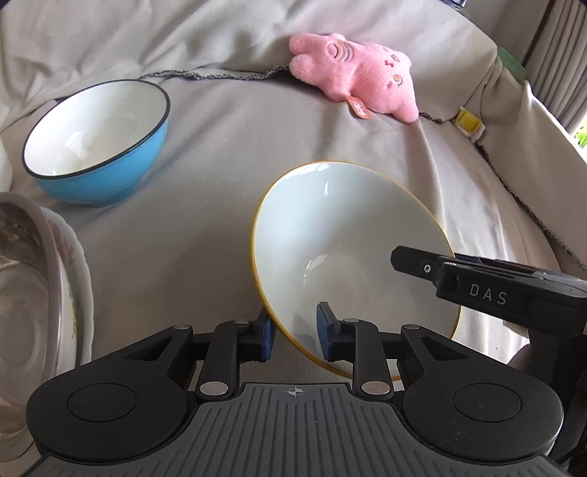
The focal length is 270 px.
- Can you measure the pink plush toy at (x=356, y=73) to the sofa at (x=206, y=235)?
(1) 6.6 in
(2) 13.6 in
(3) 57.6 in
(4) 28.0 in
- (2)
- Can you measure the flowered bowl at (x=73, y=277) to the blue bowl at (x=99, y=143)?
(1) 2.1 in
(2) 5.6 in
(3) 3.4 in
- (2)
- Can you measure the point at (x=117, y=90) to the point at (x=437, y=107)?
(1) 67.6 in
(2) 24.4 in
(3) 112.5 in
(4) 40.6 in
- (2)
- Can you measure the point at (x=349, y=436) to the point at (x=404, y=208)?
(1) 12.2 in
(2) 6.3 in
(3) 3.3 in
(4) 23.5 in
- (2)
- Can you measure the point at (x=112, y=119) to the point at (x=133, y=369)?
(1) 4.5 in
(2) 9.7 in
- (2)
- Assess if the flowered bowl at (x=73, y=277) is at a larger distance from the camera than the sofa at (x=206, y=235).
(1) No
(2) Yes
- (1)
